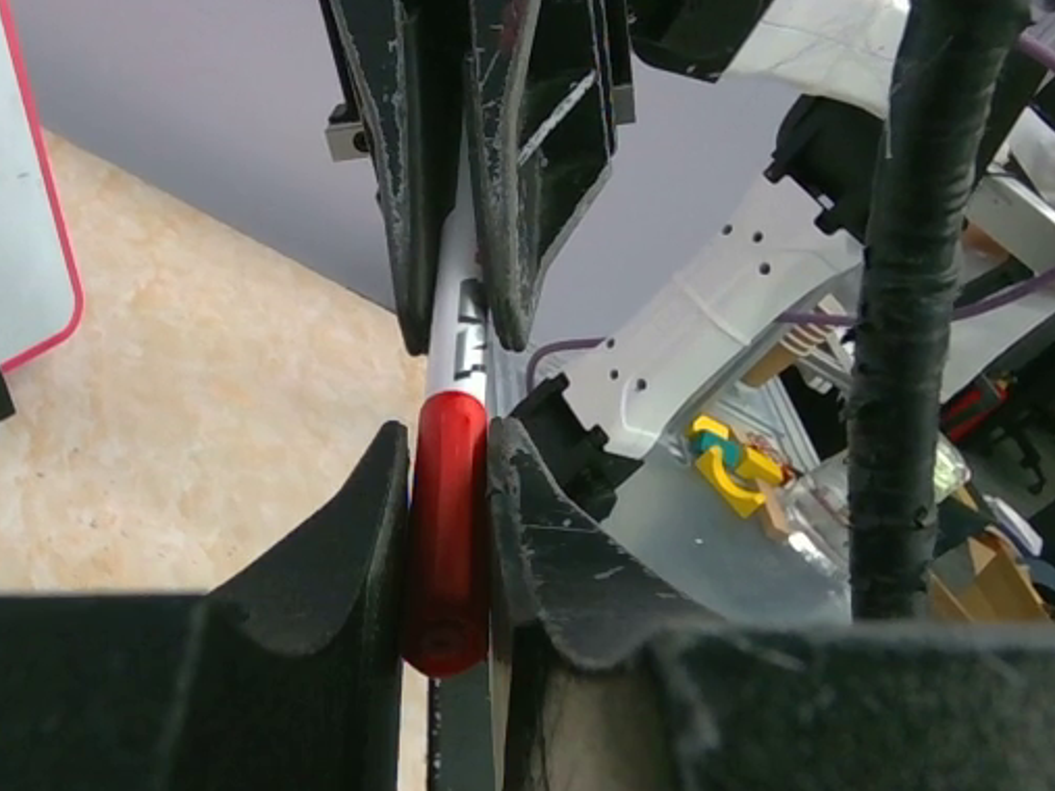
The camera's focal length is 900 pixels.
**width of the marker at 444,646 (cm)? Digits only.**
1.1

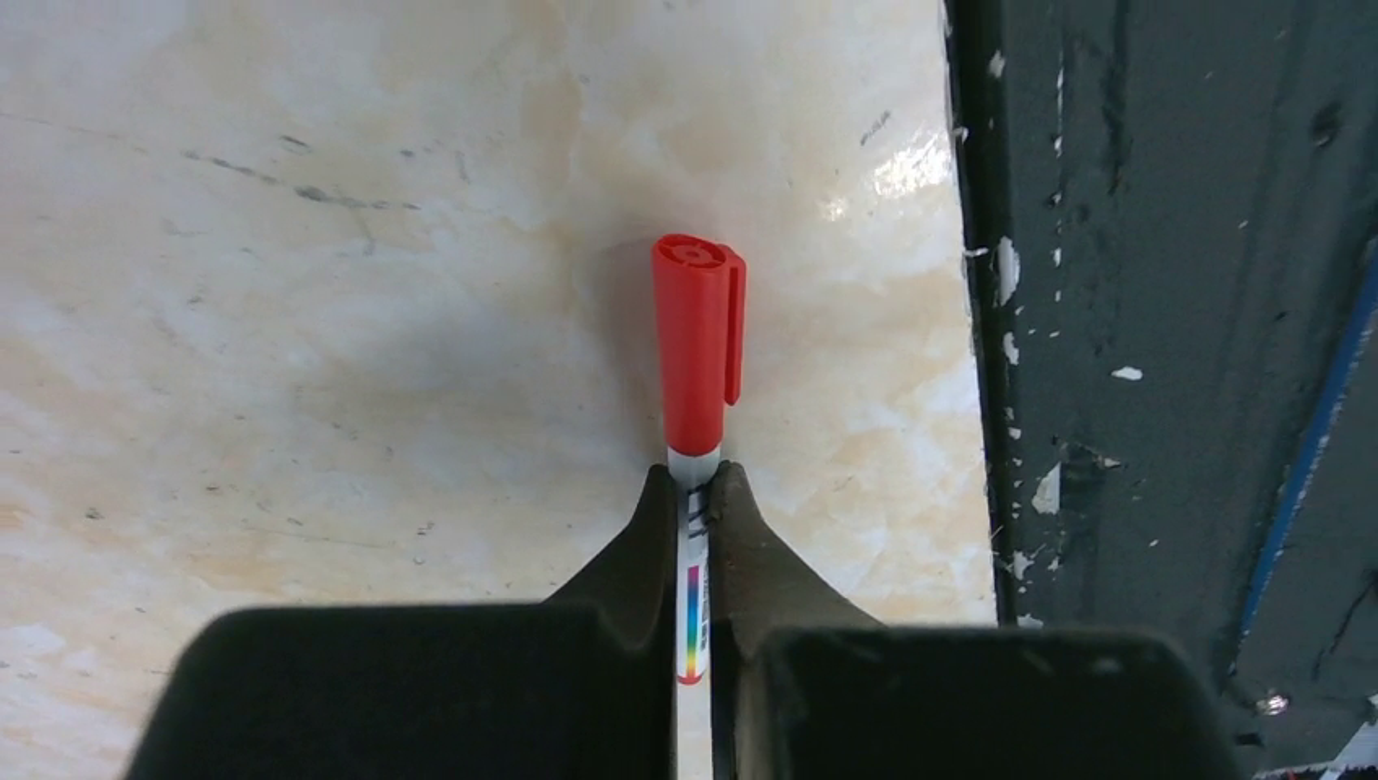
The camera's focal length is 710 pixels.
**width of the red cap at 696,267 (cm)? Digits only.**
1.4

